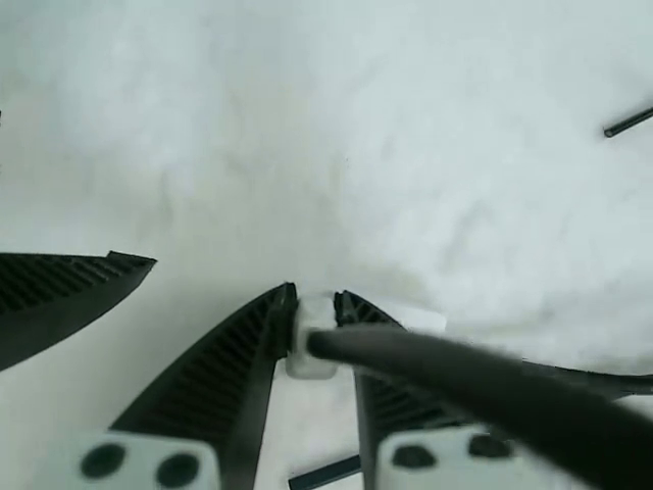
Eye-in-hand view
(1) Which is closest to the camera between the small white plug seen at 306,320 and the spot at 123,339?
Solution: the small white plug seen at 306,320
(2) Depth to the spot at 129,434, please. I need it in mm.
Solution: approximately 78 millimeters
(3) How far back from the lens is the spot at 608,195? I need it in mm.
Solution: approximately 161 millimeters
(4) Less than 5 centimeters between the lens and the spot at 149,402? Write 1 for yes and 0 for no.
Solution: 0
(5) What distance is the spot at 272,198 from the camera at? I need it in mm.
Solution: approximately 163 millimeters
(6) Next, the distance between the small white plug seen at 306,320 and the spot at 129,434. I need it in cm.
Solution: approximately 5.4 centimeters
